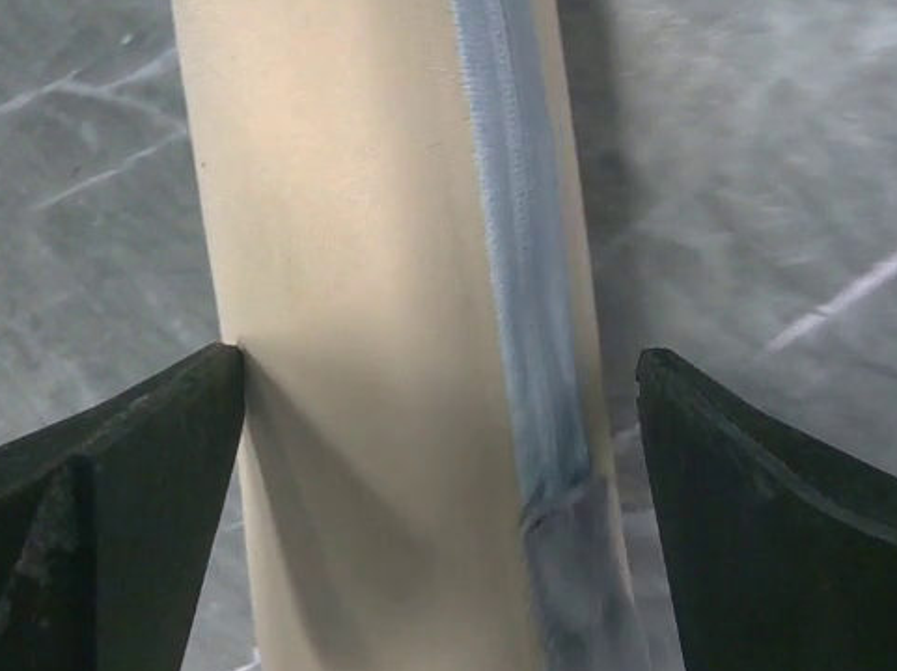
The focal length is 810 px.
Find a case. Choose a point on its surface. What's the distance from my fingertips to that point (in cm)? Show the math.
Where the fingertips would meet: pixel (438, 362), depth ~ 14.9 cm
Case: pixel (355, 191), depth ~ 13.0 cm
Forward = object depth - fingertip depth = 13.0 - 14.9 = -1.9 cm
Right of the fingertips ~ -1.3 cm
Down from the fingertips ~ -3.0 cm
Distance = sqrt(forward**2 + right**2 + down**2) = sqrt((-1.9)**2 + (-1.3)**2 + (-3.0)**2) = 3.8 cm
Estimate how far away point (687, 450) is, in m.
0.113
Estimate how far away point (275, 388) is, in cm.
14.3
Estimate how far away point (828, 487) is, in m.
0.082
